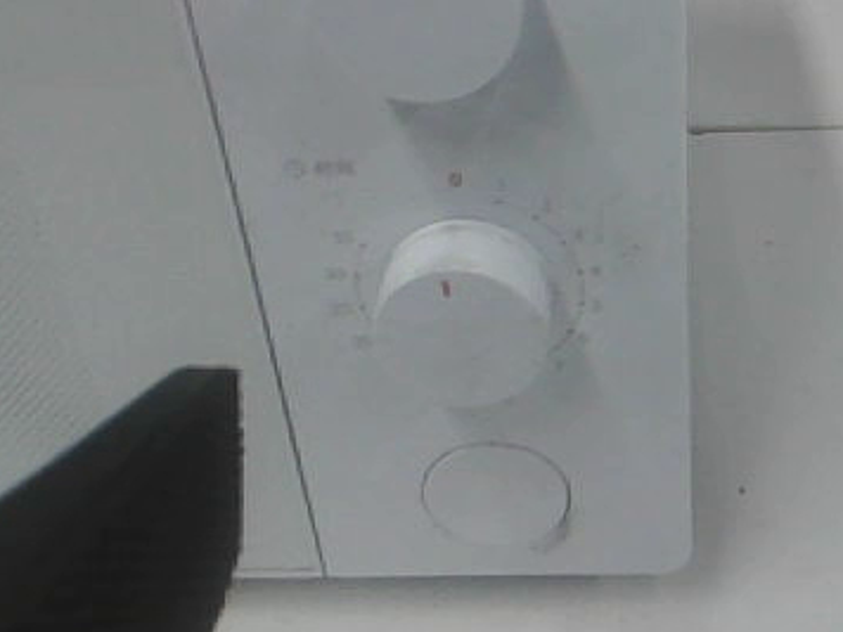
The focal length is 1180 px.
Q1. How far off is the round button at pixel <493, 493> from whoever took this picture? (Unit: centimeters)
A1. 28.3 cm

Q2. Along the gripper's forward direction, how far do the fingertips have left to the microwave at pixel <256, 8>? (Unit: centimeters)
A2. 11.6 cm

Q3. camera image wise should i go up or down to be aiming at the round button at pixel <493, 493>
A3. Down

Q4. How far is the microwave at pixel <256, 8> displaced sideways from the gripper fingers? (Unit: centimeters)
A4. Left 5.9 cm

Q5. In the wrist-mounted camera's frame, is an up or a down shift needed to point at the microwave at pixel <256, 8>?
A5. Up

Q6. In order to align with the round button at pixel <493, 493>, should the arm translate left or right?
A6. Left

